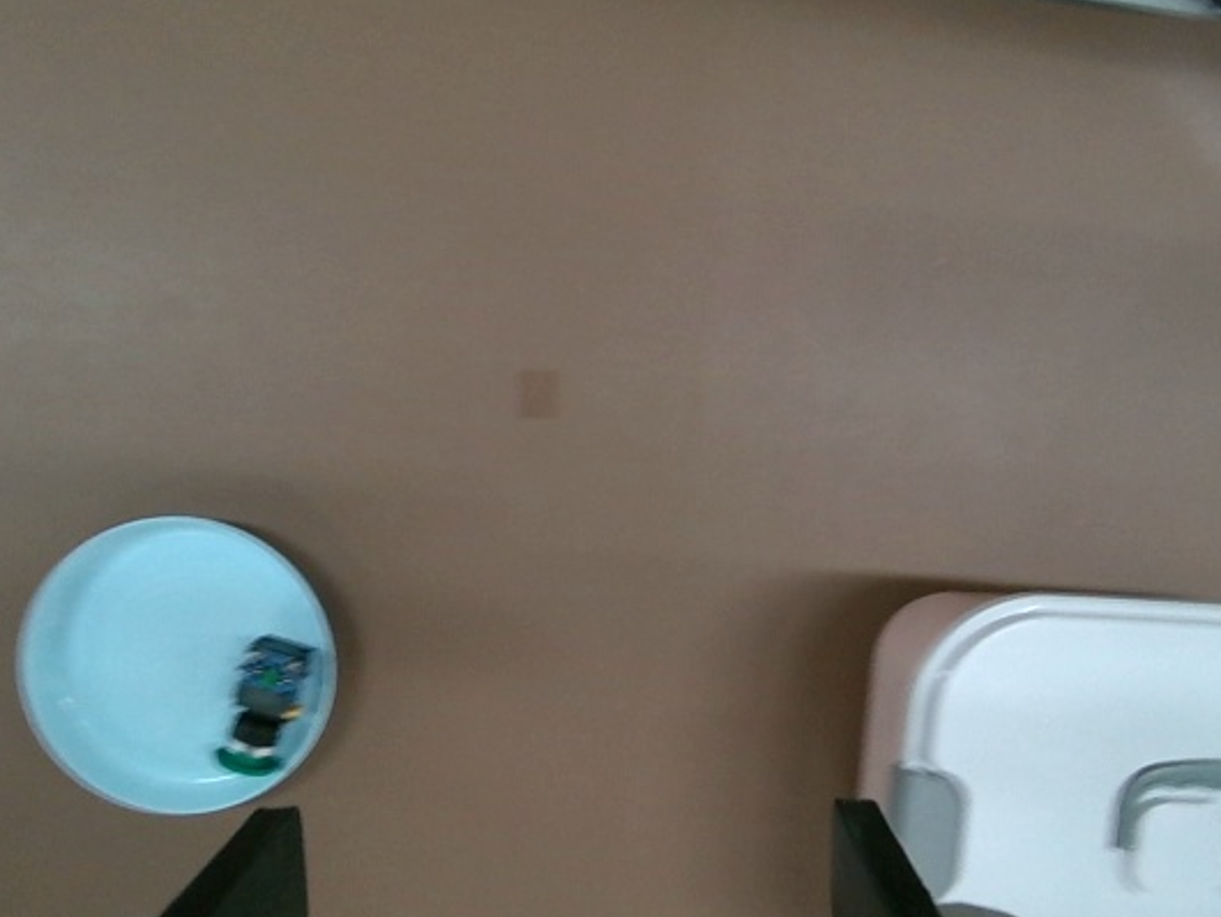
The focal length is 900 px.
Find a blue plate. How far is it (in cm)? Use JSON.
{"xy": [118, 657], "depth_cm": 55.1}
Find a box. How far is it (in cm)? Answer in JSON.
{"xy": [1083, 749], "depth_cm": 42.5}
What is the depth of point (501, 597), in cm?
56.1
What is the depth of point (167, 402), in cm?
54.3
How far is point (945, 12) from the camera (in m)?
0.544
